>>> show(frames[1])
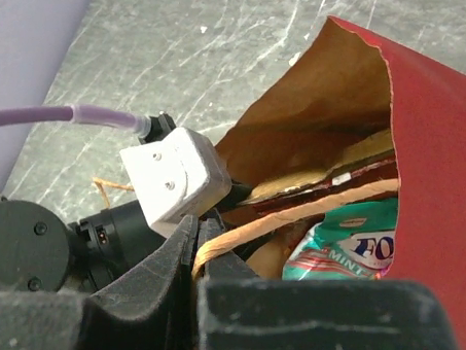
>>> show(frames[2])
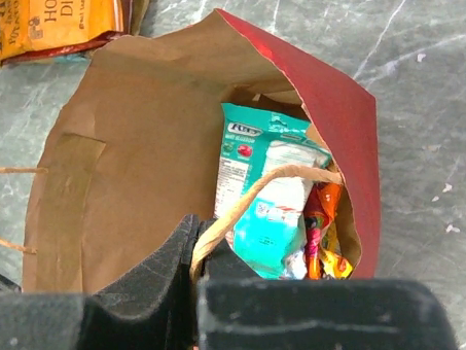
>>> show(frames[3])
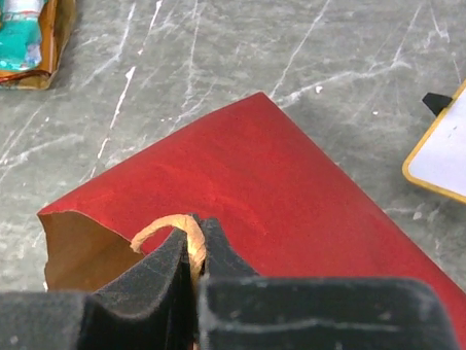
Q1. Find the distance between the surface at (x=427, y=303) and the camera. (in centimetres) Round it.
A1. The camera is 4 cm from the surface at (x=427, y=303).

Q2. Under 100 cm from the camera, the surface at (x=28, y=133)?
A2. yes

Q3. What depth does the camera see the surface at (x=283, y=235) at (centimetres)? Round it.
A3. The camera is 31 cm from the surface at (x=283, y=235).

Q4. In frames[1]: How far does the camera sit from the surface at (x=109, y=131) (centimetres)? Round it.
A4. The depth is 70 cm.

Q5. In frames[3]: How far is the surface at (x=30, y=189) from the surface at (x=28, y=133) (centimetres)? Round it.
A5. It comes to 9 cm.

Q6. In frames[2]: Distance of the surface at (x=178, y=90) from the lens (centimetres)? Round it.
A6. Roughly 39 cm.

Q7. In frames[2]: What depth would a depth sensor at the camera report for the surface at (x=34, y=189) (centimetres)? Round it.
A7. 34 cm, roughly.

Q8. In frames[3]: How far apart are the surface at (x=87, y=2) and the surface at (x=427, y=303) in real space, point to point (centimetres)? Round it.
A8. Straight line: 69 cm.

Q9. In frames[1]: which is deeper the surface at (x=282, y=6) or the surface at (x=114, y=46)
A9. The surface at (x=114, y=46) is the farther one.

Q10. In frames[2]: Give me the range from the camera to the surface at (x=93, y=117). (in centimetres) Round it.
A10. The depth is 35 cm.

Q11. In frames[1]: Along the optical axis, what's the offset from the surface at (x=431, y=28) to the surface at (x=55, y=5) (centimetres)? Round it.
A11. Looks like 32 cm.

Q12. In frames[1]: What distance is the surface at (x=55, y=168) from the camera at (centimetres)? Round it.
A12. That's 75 cm.

